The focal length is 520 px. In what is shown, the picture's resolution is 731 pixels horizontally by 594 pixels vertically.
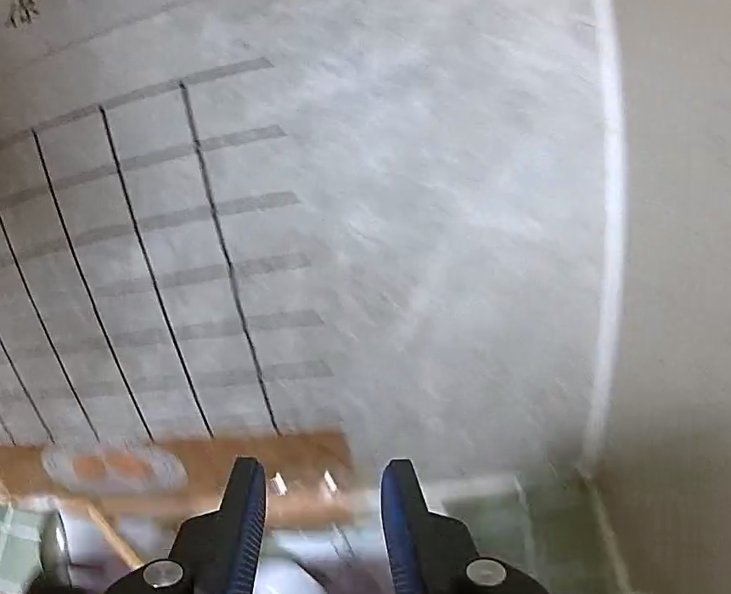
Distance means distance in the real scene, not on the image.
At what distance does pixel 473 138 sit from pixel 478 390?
0.131 m

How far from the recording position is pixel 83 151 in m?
0.212

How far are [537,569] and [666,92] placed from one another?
23.9 cm

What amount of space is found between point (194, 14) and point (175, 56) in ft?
0.066

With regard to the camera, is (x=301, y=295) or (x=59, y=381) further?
(x=59, y=381)

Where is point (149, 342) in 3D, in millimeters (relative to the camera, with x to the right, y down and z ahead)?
(-114, 23, 260)

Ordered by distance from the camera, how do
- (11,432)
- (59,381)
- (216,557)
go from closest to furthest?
(216,557), (59,381), (11,432)

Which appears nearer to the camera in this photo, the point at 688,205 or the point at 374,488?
the point at 688,205

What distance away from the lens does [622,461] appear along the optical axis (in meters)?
0.245

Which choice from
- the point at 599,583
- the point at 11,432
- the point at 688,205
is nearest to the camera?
the point at 688,205

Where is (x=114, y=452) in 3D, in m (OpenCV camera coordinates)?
(-0.162, 0.099, 0.298)

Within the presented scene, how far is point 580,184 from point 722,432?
123 mm

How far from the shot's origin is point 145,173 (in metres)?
0.218

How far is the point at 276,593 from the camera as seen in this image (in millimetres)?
206

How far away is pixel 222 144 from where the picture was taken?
0.213 meters

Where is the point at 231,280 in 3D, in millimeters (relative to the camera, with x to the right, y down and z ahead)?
(-64, -9, 244)

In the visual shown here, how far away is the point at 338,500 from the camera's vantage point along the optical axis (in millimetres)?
299

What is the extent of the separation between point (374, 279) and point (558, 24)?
5.63 inches

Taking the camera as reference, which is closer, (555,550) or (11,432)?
(555,550)

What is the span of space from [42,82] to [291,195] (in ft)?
0.436

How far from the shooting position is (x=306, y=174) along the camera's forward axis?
220 millimetres

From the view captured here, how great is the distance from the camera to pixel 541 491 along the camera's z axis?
28.5 cm

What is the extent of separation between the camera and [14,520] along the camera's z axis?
12.23 inches
